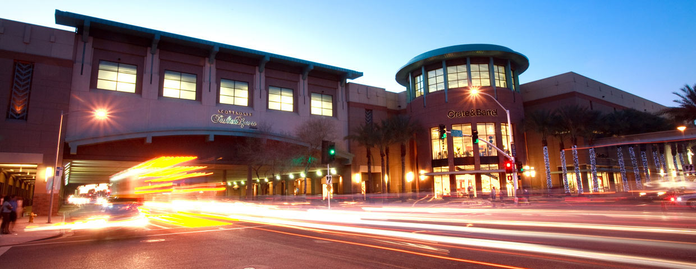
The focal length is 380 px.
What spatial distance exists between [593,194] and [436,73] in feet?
83.7

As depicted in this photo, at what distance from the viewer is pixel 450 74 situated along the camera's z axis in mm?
54281

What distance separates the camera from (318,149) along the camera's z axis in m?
44.3

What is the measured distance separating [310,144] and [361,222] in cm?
2606

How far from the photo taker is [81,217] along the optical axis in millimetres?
18125

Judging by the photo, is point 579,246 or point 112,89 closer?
point 579,246

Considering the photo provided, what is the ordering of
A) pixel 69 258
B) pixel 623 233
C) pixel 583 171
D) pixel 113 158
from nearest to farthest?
pixel 69 258 → pixel 623 233 → pixel 113 158 → pixel 583 171

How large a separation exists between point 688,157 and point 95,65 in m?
94.5

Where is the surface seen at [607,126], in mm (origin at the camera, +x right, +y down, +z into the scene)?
(32704, -955, 48469)

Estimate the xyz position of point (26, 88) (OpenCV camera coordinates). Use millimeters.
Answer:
(-27846, -4006, 33281)

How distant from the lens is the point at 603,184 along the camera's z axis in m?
56.1

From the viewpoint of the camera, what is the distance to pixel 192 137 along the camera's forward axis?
4225 centimetres

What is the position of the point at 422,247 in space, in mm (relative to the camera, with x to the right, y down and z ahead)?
(2165, 3284, 11117)

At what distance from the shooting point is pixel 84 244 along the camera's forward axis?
14000 millimetres

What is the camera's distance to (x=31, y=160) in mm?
32219

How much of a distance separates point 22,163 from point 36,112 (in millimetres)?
4437

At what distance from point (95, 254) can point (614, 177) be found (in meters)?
67.0

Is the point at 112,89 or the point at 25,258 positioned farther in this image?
the point at 112,89

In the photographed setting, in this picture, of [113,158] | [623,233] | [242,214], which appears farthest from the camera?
[113,158]

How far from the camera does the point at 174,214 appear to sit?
109 feet

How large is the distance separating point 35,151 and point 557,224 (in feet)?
127

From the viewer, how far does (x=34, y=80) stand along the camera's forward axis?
110 ft
